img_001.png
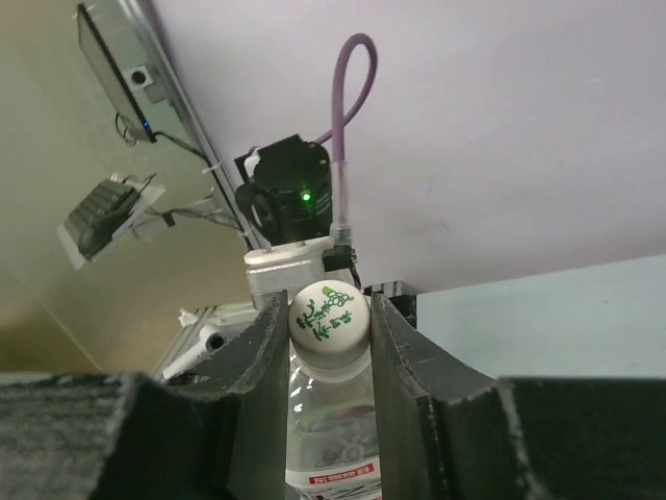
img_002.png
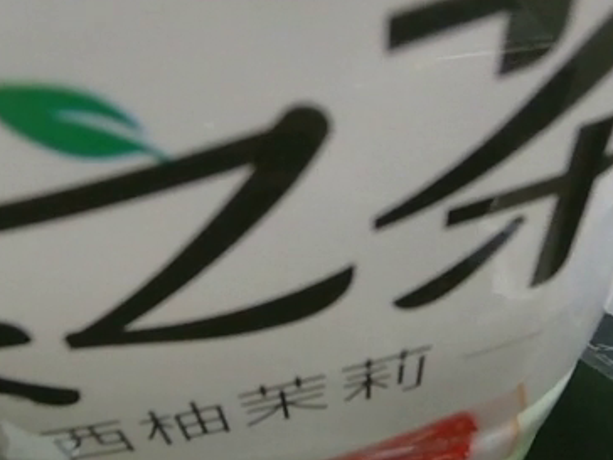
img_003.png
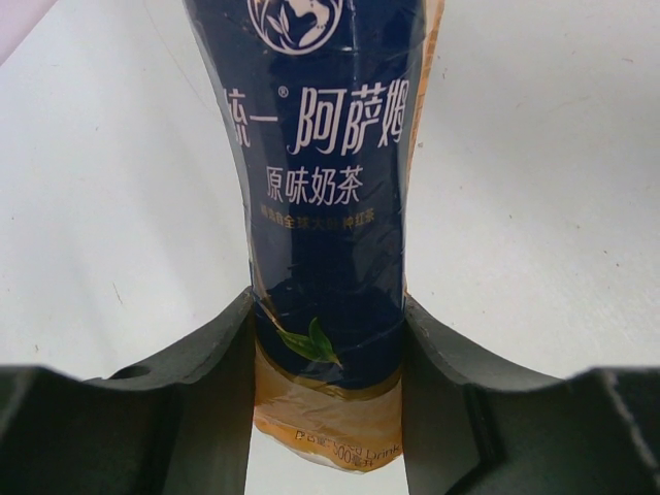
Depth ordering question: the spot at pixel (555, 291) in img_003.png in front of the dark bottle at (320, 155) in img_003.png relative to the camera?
no
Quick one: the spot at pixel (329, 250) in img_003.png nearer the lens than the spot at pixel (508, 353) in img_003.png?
yes
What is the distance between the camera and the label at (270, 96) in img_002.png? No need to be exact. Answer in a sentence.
The label at (270, 96) in img_002.png lies at roughly 5 centimetres from the camera.
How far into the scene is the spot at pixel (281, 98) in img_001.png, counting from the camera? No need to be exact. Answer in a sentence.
The spot at pixel (281, 98) in img_001.png has a depth from the camera of 77 centimetres.
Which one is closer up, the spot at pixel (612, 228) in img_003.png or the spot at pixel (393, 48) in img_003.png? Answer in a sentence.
From the camera's viewpoint, the closer of the spot at pixel (612, 228) in img_003.png and the spot at pixel (393, 48) in img_003.png is the spot at pixel (393, 48) in img_003.png.
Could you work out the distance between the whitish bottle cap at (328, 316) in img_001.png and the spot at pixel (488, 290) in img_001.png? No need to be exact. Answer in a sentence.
The vector from the whitish bottle cap at (328, 316) in img_001.png to the spot at pixel (488, 290) in img_001.png has a length of 75 centimetres.
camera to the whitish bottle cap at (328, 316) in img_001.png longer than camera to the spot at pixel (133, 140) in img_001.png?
no
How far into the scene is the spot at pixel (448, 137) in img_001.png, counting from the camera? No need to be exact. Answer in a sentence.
In camera coordinates, the spot at pixel (448, 137) in img_001.png has a depth of 75 centimetres.
